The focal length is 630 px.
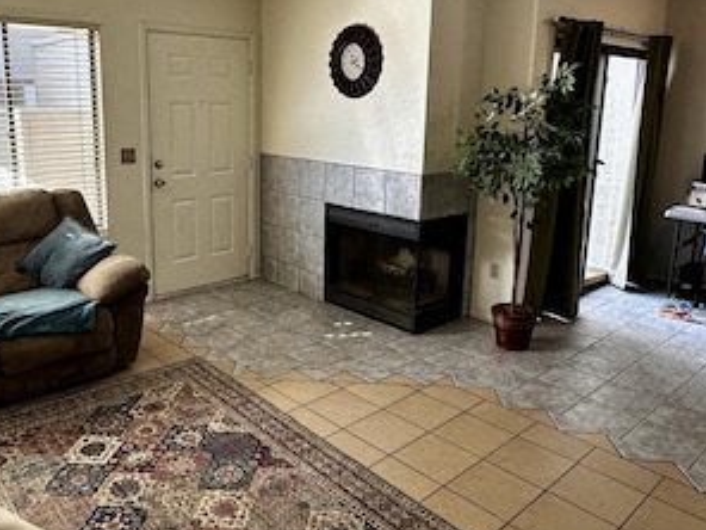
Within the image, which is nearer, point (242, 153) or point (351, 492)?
point (351, 492)

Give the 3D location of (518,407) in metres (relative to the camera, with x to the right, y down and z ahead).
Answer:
(0.80, 0.69, 3.25)

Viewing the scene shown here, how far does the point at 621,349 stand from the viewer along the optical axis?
406 centimetres

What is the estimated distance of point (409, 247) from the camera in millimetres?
4144

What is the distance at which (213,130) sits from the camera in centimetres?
465

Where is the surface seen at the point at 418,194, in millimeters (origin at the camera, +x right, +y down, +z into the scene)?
(387, -453, 3902)

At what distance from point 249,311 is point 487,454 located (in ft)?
6.97

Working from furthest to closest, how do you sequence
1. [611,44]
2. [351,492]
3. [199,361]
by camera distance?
[611,44] → [199,361] → [351,492]

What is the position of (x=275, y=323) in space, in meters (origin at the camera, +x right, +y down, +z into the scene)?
(-0.54, 0.37, 4.22)

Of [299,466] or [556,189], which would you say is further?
[556,189]

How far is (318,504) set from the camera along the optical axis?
95.4 inches

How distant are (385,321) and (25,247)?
227cm

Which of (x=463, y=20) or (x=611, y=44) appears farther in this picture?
(x=611, y=44)

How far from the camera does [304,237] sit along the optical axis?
4.72m

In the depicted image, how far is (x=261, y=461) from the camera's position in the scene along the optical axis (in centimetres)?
266

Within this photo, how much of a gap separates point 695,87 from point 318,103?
3.03m

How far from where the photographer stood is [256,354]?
3.72 m

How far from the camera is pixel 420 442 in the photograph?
287 cm

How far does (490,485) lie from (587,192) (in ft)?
8.42

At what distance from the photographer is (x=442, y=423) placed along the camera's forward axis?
3045 millimetres

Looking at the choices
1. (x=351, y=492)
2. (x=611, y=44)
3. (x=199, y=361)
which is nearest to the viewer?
(x=351, y=492)

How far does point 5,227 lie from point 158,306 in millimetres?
1293

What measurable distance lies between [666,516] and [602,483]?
0.25 metres
